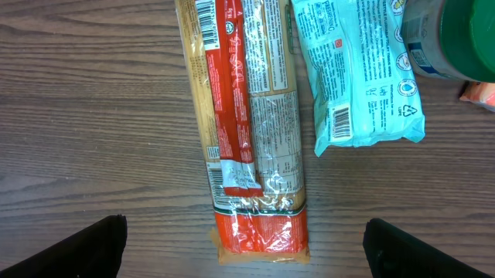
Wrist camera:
(1) Measure how far the round green lid at (468, 15) is from the gripper's fingertips.
Solution: 0.134 meters
(2) So if I just push forward from here, do I pass within 0.041 meters of the small barcode at (343, 132)?
Solution: nope
(3) Work out how much the end effector should move sideways and vertically to point at the pale teal packet at (368, 111).
Solution: right by 0.089 meters / up by 0.013 meters
(4) how far ahead of the gripper tips is the pale teal packet at (368, 111) along its axis
Solution: 0.103 meters
